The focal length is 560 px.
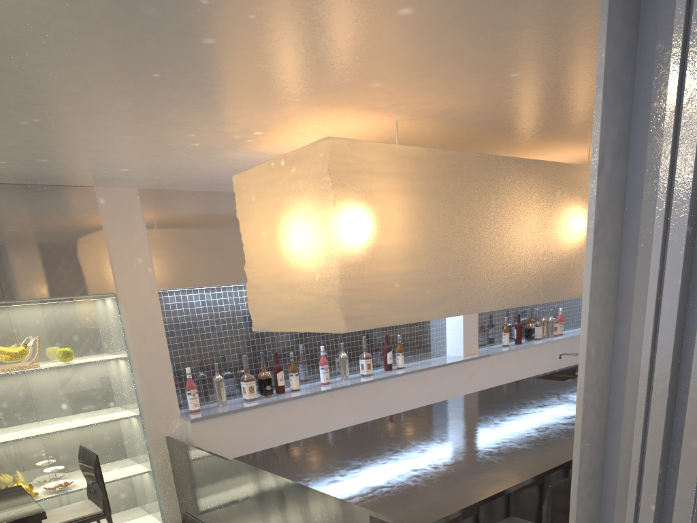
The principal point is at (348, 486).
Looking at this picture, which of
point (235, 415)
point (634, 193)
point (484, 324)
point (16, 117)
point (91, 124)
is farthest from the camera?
point (484, 324)

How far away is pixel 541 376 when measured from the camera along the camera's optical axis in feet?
8.86

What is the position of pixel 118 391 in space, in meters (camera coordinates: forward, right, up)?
(2.03, -0.84, 0.35)

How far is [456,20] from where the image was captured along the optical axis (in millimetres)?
862

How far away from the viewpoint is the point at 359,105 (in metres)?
1.23

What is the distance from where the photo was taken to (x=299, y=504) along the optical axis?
5.01 feet

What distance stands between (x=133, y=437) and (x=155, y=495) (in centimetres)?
25

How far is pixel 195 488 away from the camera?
6.89 feet

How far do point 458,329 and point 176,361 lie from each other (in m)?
1.64

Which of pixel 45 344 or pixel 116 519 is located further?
pixel 116 519

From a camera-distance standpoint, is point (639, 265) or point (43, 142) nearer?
point (639, 265)

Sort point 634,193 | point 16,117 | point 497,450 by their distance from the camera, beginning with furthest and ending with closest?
point 497,450, point 16,117, point 634,193

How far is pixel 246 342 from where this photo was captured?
8.07ft

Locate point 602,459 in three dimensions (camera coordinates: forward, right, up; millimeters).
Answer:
(810, 368, 40)

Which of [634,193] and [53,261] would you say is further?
[53,261]

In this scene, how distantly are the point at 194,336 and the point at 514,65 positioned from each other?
157 cm

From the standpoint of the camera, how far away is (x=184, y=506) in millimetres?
2250

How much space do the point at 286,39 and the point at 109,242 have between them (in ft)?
4.19

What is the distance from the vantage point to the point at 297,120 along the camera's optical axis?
1.30 metres

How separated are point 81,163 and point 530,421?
1.56m

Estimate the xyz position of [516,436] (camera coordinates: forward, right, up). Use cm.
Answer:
(175, 52, 16)

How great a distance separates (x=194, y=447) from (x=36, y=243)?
2.63 feet

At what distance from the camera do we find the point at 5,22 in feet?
2.48
